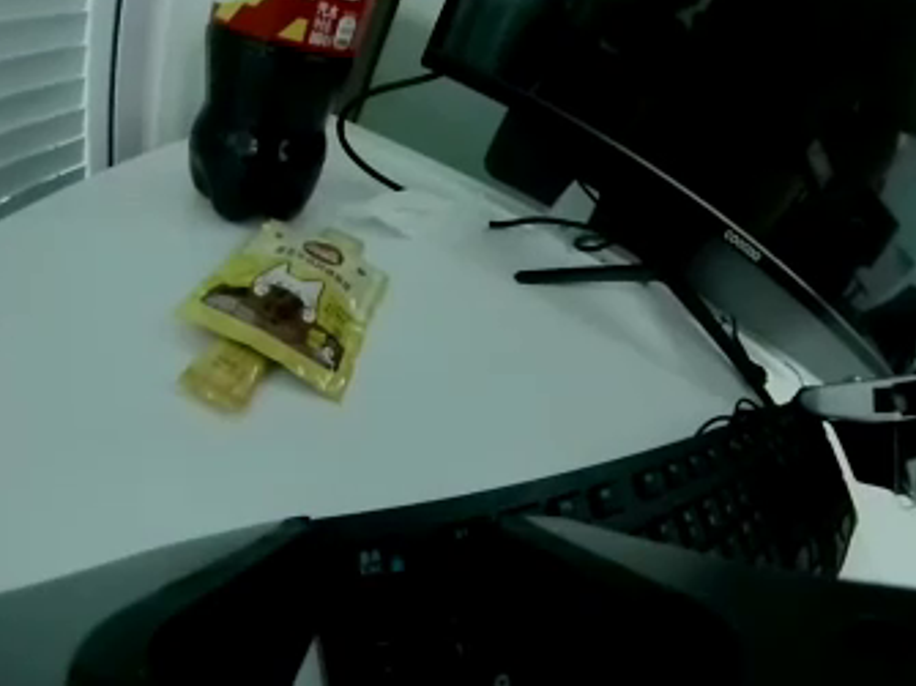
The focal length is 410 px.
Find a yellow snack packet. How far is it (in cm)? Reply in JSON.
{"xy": [299, 302], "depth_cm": 18.6}
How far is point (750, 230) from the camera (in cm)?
28.3
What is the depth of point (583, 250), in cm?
40.4
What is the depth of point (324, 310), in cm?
19.3
